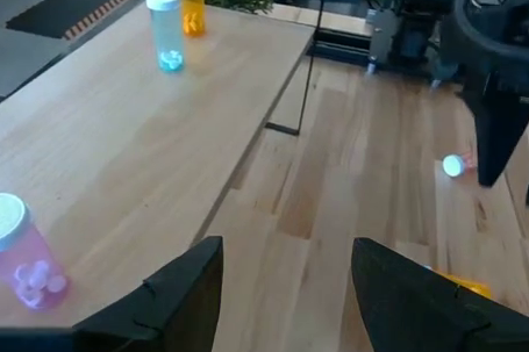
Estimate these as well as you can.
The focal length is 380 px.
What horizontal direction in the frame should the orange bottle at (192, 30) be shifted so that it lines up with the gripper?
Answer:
Right
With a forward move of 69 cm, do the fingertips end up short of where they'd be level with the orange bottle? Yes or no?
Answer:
No
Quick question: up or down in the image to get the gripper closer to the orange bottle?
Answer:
Up
